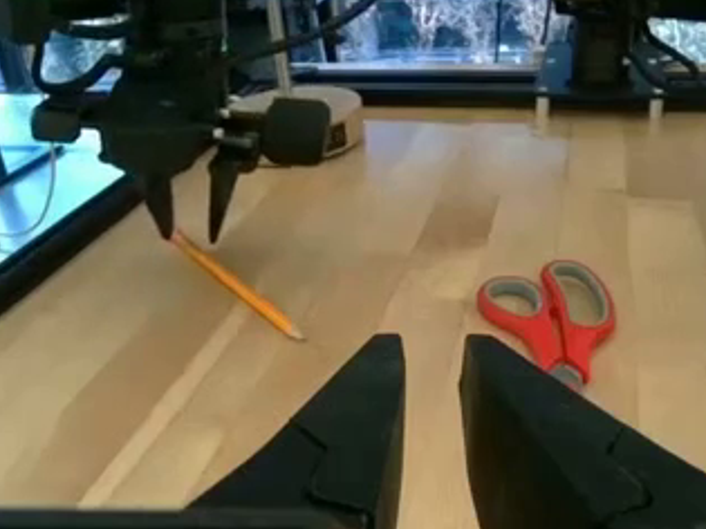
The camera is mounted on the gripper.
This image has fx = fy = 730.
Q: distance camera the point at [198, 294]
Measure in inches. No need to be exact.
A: 18in
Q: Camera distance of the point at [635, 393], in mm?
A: 351mm
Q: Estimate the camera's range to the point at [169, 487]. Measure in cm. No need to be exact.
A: 32cm
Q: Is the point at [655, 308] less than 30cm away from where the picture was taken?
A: No
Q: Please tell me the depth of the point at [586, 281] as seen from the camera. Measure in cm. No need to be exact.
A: 43cm
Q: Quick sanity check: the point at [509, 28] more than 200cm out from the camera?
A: Yes
